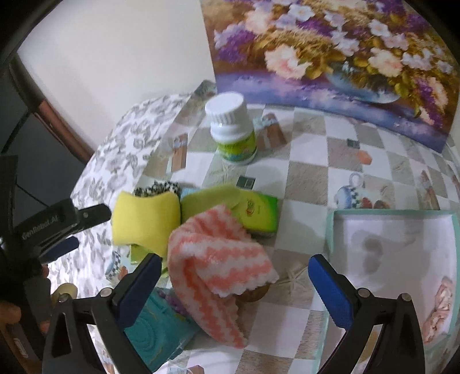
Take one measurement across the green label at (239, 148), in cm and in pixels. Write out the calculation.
Actual size ≈ 5.4 cm
Edges: (220, 155), (255, 143)
Size in pixels = √((255 - 220)² + (155 - 143)²) = 37 px
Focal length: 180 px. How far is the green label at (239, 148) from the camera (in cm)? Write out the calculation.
Depth = focal length × actual size / size in pixels = 180 × 5.4 / 37 = 26.3 cm
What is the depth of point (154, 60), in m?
0.362
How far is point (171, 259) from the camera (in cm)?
11.8
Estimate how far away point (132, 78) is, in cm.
42.8
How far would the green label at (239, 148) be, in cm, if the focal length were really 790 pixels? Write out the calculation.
Depth = focal length × actual size / size in pixels = 790 × 5.4 / 37 = 115.3 cm
